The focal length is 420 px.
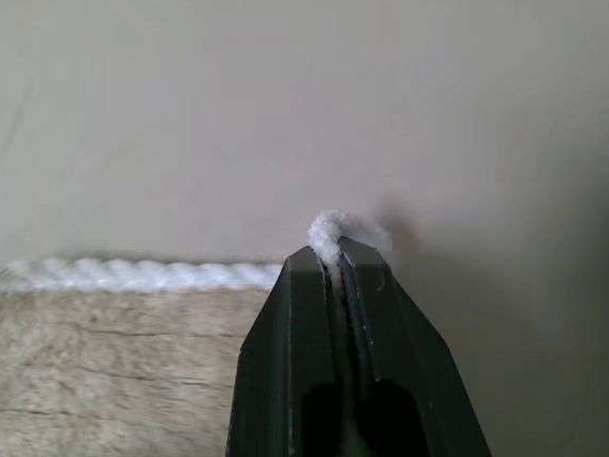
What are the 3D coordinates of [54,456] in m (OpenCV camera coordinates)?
(-0.061, 0.056, 0.098)

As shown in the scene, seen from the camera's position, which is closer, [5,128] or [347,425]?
[347,425]

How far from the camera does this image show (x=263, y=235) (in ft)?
0.424

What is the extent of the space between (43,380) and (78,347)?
1.4 cm

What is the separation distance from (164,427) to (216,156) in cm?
8.8

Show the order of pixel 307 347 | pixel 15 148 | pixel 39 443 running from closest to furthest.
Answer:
pixel 307 347 → pixel 39 443 → pixel 15 148

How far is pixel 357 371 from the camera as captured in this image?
6.5 centimetres

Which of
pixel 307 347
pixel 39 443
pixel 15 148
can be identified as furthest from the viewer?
pixel 15 148

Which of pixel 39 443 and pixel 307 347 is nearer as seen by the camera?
pixel 307 347

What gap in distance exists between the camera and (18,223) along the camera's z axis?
151 millimetres

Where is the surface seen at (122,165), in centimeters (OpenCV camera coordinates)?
(-6.8, -2.3, 15.4)

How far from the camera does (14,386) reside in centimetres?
11.4

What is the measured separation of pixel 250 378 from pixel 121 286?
6.7cm

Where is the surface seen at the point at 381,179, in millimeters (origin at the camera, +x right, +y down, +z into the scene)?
(23, -15, 131)

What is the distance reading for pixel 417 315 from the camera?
0.070m

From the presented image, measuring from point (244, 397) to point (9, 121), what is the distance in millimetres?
184

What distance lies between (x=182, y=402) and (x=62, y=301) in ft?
0.157

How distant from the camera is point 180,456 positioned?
93 millimetres

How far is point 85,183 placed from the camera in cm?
15.3

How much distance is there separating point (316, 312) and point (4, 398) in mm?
103

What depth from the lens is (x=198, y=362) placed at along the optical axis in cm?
10.1

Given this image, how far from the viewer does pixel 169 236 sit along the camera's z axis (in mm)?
136

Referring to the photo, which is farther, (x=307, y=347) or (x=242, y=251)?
(x=242, y=251)
